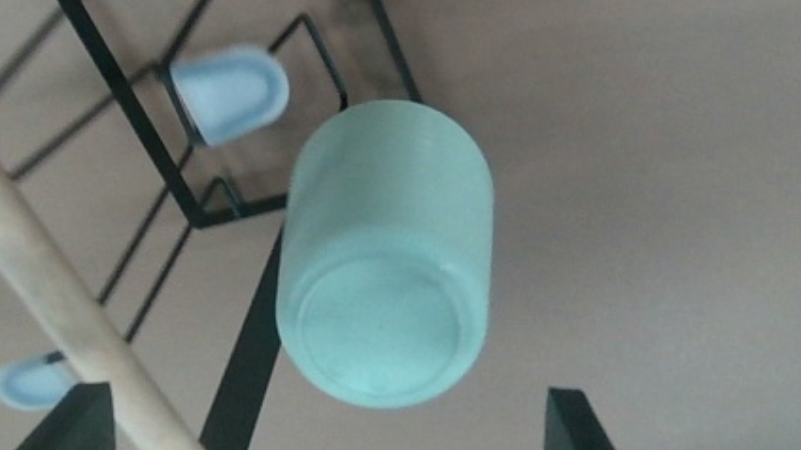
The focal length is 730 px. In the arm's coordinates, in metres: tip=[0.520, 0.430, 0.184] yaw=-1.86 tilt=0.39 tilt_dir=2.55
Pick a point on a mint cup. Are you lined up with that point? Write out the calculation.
Mint cup: pixel (388, 254)
Going straight down, the gripper lands at: (358, 298)
Offset right in the image ~ 0.008 m
Offset up in the image ~ 0.013 m
Image right, in the arm's axes = (cos(yaw), sin(yaw)) = (cos(-1.86), sin(-1.86)) = (-0.285, -0.958)
Image up, in the arm's axes = (-sin(yaw), cos(yaw)) = (0.958, -0.285)
Move = offset right * image right + offset up * image up = 0.008 * (-0.285, -0.958) + 0.013 * (0.958, -0.285) = (0.010, -0.011) m
New position = tip + move = (0.520, 0.430) + (0.010, -0.011) = (0.530, 0.419) m
Length of the move = sqrt(0.010**2 + (-0.011)**2) = 0.015 m
Lined up (within 0.02 m)? 0.015 < 0.02, so yes
